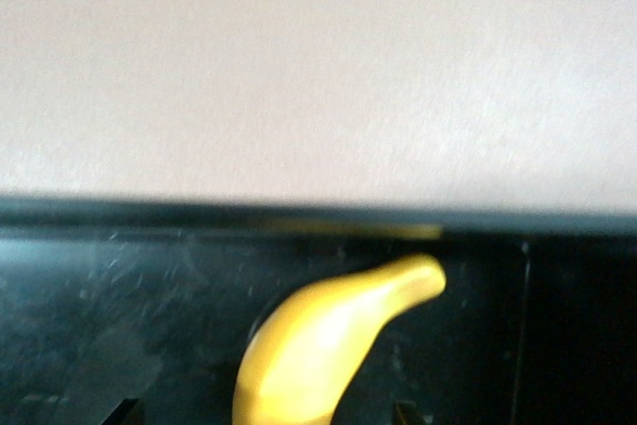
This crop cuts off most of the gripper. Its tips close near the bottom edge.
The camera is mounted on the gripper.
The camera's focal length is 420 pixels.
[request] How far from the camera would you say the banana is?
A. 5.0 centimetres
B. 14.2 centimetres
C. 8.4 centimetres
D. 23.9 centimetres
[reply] B
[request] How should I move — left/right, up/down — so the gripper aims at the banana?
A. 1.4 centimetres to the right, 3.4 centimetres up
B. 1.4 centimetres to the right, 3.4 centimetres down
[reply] A
